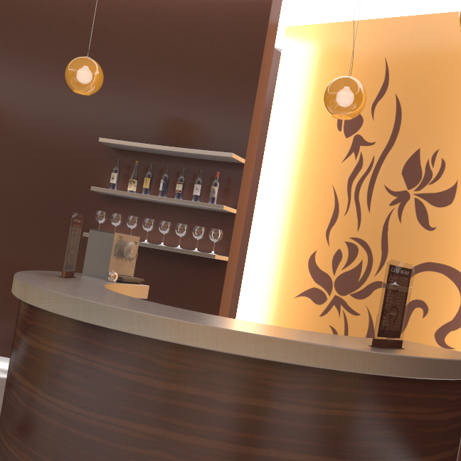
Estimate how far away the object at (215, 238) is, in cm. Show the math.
Edge pixels: (214, 228), (214, 254)
Actual span ≈ 22.8 cm
Span in pixels = 254 − 228 = 26 px
Focal length ≈ 630 px
Depth = focal length × actual span / span in pixels = 630 × 22.8 / 26 = 552.5 cm
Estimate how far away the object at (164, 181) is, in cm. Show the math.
Edge pixels: (166, 165), (162, 197)
Actual span ≈ 28.4 cm
Span in pixels = √((166 − 162)² + (197 − 165)²) = 32 px
Depth = focal length × actual span / span in pixels = 630 × 28.4 / 32 = 559.1 cm
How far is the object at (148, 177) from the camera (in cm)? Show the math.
Edge pixels: (150, 164), (145, 194)
Actual span ≈ 27.7 cm
Span in pixels = √((150 − 145)² + (194 − 164)²) = 30 px
Depth = focal length × actual span / span in pixels = 630 × 27.7 / 30 = 581.7 cm
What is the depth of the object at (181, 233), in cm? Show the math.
Edge pixels: (185, 224), (177, 248)
Actual span ≈ 23.0 cm
Span in pixels = √((185 − 177)² + (248 − 224)²) = 25 px
Depth = focal length × actual span / span in pixels = 630 × 23.0 / 25 = 579.6 cm
